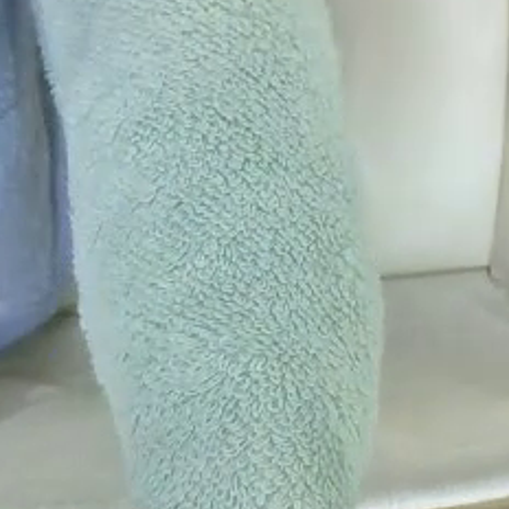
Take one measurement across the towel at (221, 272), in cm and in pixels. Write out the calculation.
Actual size ~ 4.7 cm
Endpoints: (80, 298), (365, 247)
Apparent size = sqrt((365 - 80)**2 + (298 - 247)**2) = 290 px
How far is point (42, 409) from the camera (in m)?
0.27
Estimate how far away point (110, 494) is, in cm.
23.4
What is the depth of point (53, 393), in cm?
27.9
